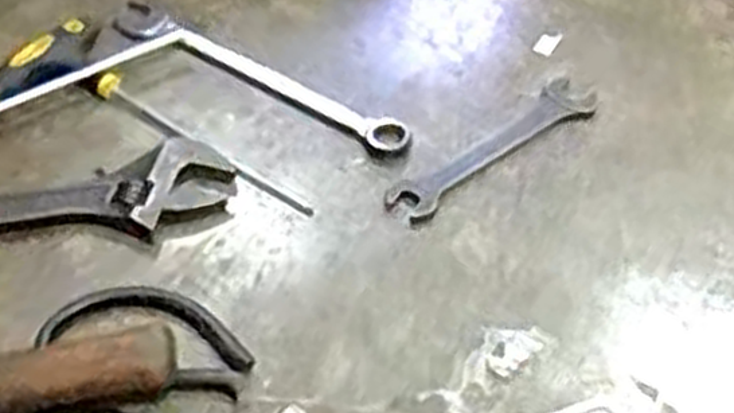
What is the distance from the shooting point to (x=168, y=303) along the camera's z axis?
22.57 inches

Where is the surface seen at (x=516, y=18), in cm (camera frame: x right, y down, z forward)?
(10.3, -13.0, 73.0)

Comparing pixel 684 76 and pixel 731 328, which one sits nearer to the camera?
pixel 731 328

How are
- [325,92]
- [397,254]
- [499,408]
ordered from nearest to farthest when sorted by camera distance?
1. [499,408]
2. [397,254]
3. [325,92]

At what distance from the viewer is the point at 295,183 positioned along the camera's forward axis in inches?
24.74

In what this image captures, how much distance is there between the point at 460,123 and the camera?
2.149 ft

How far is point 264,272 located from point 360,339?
6.8cm

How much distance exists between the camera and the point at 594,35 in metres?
0.73

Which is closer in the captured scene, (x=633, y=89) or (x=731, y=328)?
(x=731, y=328)

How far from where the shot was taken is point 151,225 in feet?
1.93

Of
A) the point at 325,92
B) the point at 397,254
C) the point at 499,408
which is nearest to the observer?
the point at 499,408

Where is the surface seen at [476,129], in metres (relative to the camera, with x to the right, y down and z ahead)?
(0.067, -0.047, 0.651)

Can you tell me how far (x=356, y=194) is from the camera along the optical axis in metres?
0.62

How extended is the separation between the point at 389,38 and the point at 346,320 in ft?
0.72

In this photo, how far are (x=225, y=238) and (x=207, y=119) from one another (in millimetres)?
88

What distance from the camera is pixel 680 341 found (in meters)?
0.56

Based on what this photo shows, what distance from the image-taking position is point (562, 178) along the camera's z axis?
63.3cm

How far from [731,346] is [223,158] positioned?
0.30m

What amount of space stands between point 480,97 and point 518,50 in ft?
0.19

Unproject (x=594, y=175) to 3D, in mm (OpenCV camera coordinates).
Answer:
(138, -18, 638)

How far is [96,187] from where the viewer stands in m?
0.61

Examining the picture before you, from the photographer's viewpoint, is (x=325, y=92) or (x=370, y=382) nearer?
(x=370, y=382)

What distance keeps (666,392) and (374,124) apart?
0.23 meters
